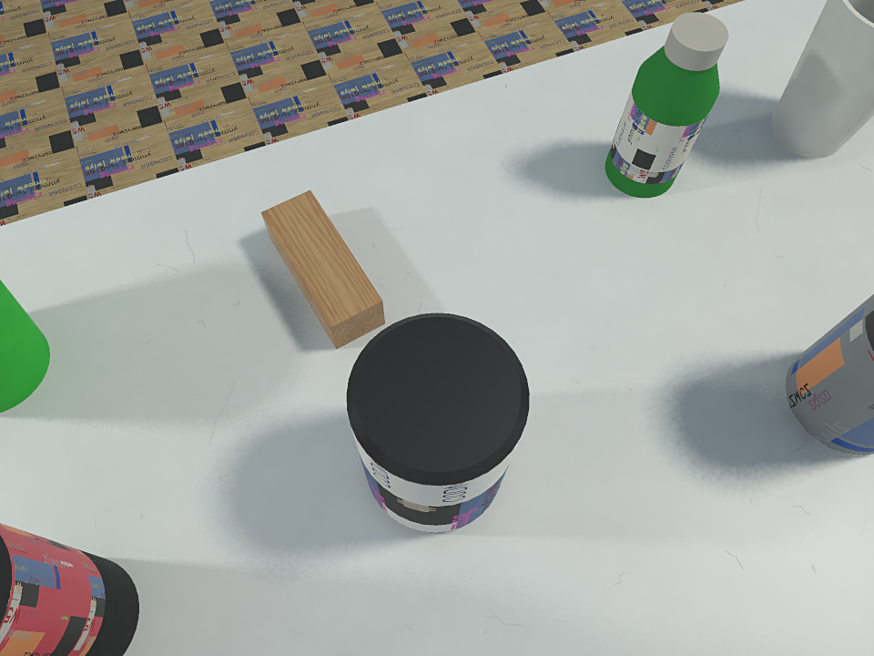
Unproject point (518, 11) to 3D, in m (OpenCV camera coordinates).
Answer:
(0.221, -0.857, 1.827)

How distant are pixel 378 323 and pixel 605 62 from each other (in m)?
0.28

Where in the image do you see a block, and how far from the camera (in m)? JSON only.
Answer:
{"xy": [324, 269], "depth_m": 0.387}

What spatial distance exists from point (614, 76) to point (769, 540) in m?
0.34

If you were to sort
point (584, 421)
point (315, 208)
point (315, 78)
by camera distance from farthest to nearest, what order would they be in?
1. point (315, 78)
2. point (315, 208)
3. point (584, 421)

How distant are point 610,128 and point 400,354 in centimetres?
28.7

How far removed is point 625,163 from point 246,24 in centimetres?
164.8

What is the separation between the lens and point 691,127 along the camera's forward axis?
1.288 ft

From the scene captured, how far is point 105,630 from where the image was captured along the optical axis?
297 mm

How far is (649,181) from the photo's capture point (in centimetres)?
43.5

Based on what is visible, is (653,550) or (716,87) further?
(716,87)

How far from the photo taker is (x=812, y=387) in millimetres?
358

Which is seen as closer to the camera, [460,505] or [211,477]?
[460,505]

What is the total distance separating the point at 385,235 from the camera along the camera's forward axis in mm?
433

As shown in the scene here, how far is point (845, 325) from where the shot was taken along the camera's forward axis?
0.34 m

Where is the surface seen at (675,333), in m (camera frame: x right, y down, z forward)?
(0.143, 0.003, 0.405)

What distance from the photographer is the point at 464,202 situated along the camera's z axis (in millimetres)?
446

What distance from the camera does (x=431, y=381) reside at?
270mm
